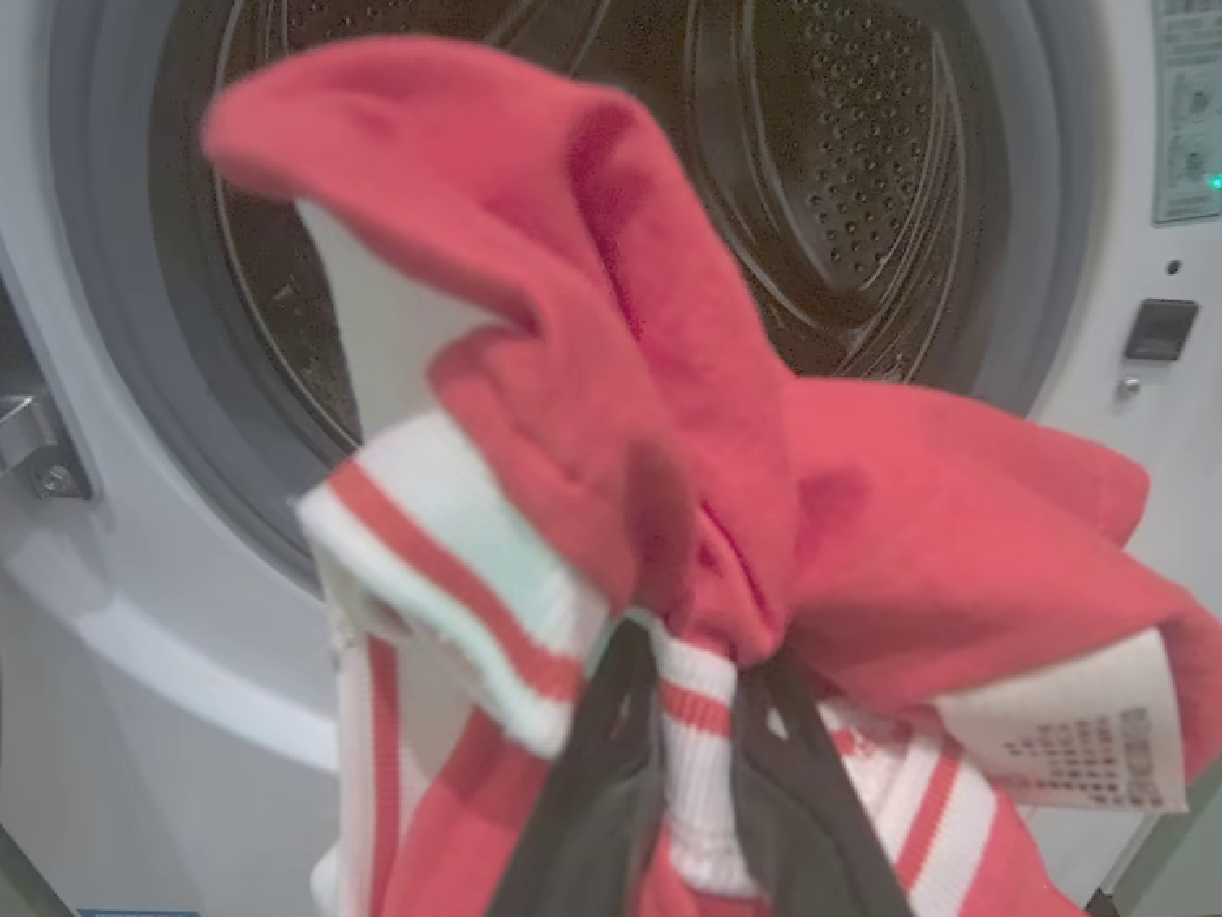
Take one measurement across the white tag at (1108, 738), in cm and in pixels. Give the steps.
Physical span ≈ 2.5 cm
Endpoints: (988, 778), (1179, 715)
Apparent span = √((1179 - 988)² + (778 - 715)²) = 201 px
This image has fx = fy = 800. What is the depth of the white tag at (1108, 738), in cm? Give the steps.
Distance = focal length × physical span / apparent span = 800 × 2.5 / 201 = 10.0 cm
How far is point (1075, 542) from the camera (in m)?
0.092
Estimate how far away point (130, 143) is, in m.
0.224
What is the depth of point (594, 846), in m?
0.069
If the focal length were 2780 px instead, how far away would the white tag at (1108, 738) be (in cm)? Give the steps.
Distance = focal length × physical span / apparent span = 2780 × 2.5 / 201 = 34.6 cm
